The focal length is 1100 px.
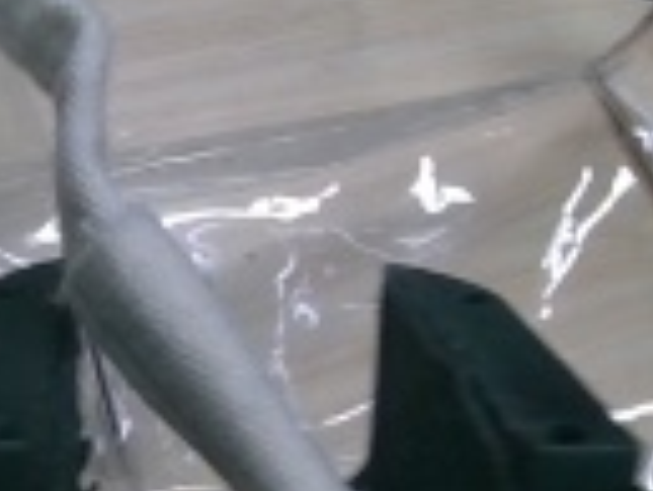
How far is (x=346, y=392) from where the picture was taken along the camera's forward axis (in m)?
0.297

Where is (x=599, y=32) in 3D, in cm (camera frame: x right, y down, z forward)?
(8.8, -7.0, 38.8)

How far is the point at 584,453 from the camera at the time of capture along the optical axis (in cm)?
8.0

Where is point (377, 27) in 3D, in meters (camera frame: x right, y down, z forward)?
(0.014, -0.068, 0.358)

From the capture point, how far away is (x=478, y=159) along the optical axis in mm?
346

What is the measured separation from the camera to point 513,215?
341mm

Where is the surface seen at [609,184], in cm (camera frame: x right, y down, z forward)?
(8.5, -1.8, 35.9)

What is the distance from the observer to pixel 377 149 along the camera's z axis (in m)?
0.336

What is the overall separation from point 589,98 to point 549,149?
27mm

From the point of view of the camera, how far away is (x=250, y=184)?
0.315 metres

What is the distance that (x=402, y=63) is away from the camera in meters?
0.354

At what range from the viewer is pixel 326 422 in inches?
11.43

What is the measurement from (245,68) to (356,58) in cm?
3.7

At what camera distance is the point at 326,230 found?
317 mm
